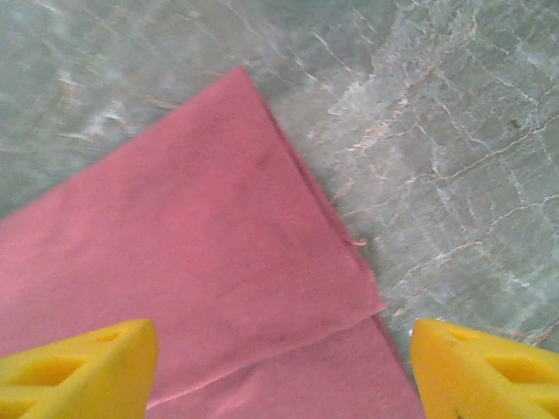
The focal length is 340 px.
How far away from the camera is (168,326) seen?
7.08 inches

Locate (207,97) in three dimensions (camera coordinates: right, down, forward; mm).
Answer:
(-38, -55, 172)

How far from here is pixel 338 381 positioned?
0.174 meters

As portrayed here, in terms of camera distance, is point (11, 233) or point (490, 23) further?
point (11, 233)

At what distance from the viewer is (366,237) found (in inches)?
6.70

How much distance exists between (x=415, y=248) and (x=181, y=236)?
11.9cm

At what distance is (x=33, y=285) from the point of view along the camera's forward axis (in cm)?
18.4

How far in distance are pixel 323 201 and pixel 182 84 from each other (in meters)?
0.093

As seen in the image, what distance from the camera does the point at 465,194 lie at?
6.52 inches

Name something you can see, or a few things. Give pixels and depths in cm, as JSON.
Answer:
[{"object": "t-shirt", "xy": [192, 262], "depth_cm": 17.7}]

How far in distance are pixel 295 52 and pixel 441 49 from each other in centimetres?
7.0

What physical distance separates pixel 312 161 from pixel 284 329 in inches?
3.41

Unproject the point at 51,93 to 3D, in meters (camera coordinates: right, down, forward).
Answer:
(-0.122, -0.059, 0.178)

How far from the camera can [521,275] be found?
0.544 feet

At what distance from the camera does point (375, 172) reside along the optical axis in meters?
0.168

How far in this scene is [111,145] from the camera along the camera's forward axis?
17.7cm
